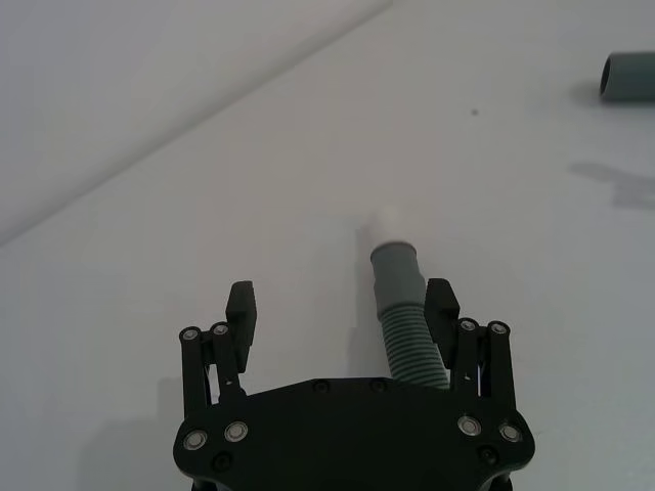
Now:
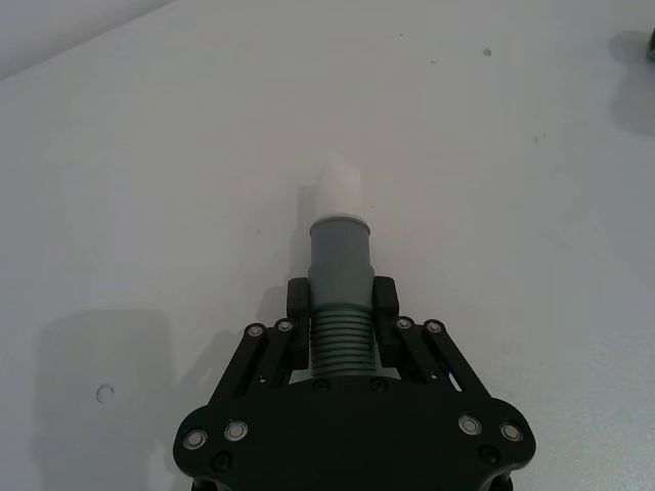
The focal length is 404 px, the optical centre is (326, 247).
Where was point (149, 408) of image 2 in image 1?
hidden
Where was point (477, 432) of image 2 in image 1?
on the gripper
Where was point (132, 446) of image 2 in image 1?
hidden
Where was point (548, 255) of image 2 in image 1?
[537, 280]
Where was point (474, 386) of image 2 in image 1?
on the gripper
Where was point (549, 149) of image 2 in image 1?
[527, 205]
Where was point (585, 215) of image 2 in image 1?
[562, 248]
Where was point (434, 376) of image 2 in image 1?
on the gripper
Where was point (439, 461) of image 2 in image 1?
on the gripper
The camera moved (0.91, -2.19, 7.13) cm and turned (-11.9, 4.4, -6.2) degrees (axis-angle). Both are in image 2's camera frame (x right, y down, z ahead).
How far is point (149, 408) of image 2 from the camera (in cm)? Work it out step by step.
Same point in image 1: hidden, so can't triangulate
Depth by eye ≈ 16.7 cm
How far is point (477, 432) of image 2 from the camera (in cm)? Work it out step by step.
Same point in image 1: it moves with the camera, so can't triangulate
Depth by eye ≈ 9.4 cm
